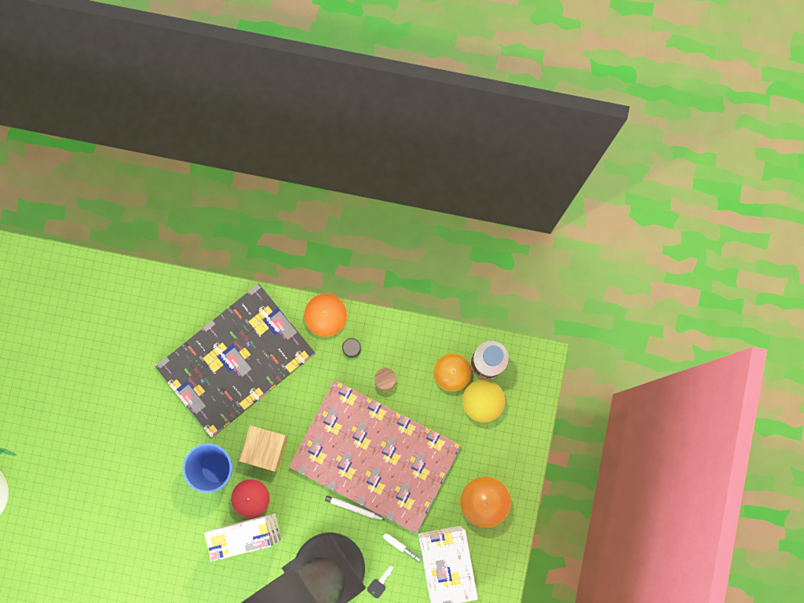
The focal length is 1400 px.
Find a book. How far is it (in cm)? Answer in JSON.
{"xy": [374, 456], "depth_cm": 218.8}
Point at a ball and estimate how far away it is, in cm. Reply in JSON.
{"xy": [484, 400], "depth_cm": 215.2}
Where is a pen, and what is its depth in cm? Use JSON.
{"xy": [352, 508], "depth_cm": 218.9}
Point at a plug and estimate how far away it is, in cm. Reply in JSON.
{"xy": [400, 546], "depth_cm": 218.1}
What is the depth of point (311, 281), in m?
3.176
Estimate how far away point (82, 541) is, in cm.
219.0
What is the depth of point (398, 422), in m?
2.194
